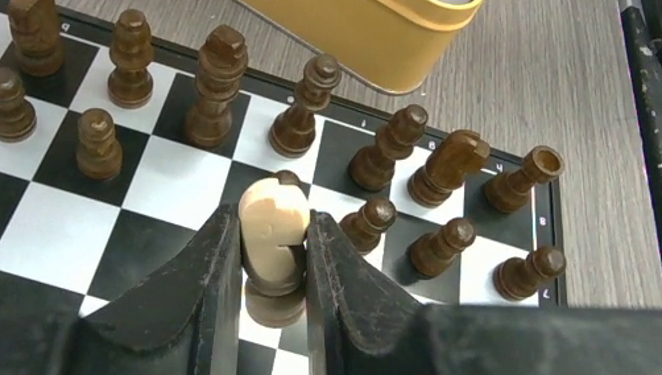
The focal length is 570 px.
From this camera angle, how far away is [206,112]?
0.647 feet

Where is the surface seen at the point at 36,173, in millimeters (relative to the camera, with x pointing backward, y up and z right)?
(-187, 5, -101)

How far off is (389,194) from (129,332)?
6.53 inches

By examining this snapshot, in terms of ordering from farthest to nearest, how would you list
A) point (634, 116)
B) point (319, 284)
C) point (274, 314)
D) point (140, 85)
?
point (634, 116) → point (140, 85) → point (274, 314) → point (319, 284)

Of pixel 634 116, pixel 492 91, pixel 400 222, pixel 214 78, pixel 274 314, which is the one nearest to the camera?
pixel 274 314

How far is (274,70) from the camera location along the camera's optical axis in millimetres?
261

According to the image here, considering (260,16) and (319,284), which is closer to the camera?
(319,284)

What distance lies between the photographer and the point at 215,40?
0.557 feet

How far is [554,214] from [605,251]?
0.042 meters

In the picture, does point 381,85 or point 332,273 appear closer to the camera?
point 332,273

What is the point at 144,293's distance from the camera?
0.087 meters

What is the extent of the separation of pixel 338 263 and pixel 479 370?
0.234 feet

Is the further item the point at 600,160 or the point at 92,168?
the point at 600,160

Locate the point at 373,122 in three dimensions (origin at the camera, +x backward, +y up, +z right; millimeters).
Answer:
(-243, 28, 18)

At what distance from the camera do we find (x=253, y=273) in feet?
0.446

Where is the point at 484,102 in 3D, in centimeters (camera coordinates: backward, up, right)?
(-29.3, 4.3, 7.7)

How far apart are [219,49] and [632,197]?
22.4 centimetres

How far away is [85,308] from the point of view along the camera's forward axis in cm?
17.3

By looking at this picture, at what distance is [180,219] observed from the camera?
19.6 centimetres

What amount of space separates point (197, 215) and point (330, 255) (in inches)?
4.00

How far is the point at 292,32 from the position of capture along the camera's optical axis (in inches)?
10.65

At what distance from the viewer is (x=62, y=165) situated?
0.191 metres

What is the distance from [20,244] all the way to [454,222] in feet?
0.472
